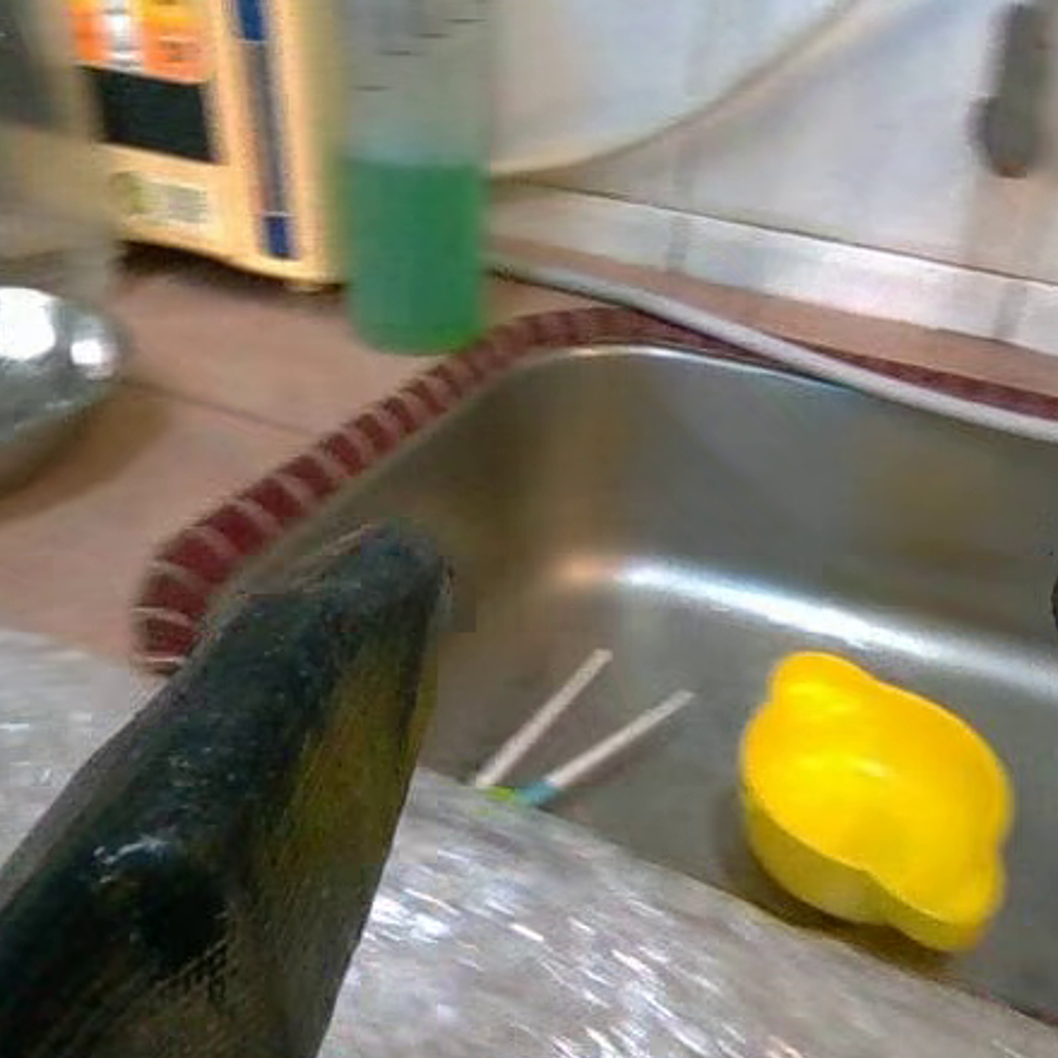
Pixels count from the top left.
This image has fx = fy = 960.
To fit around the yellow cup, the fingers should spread 0.111 m.
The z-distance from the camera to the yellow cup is 0.393 m.
